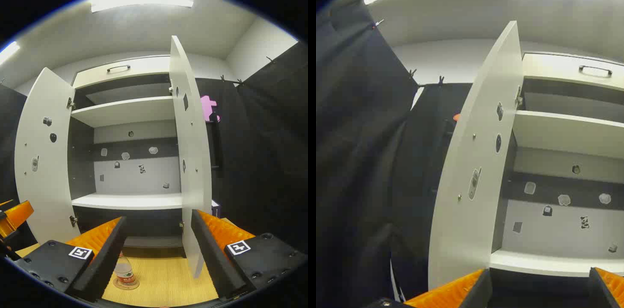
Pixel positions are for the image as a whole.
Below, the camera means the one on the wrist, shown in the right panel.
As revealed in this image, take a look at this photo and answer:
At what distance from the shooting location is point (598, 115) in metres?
0.654

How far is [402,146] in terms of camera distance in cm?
104.6

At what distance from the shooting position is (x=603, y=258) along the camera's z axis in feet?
1.561

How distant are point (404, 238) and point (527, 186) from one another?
66.6cm

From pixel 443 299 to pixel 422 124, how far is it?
1094 mm

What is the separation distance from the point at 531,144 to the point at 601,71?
409 millimetres

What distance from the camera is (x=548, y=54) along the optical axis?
0.624 metres

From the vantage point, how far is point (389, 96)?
3.210 feet

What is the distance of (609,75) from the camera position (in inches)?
19.99

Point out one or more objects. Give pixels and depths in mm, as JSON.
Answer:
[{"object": "cabinet", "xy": [574, 134], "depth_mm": 566}]

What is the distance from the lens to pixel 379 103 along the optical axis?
0.911 m

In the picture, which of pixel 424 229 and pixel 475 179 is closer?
pixel 475 179

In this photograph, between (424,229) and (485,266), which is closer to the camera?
(485,266)

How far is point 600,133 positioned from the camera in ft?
1.678

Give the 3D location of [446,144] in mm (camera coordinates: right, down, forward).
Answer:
(-124, -57, 1041)

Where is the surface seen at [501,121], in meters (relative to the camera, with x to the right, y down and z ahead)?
(0.066, -0.081, 0.427)

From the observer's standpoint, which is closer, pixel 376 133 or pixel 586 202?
pixel 586 202

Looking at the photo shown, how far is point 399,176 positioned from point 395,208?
0.582 ft
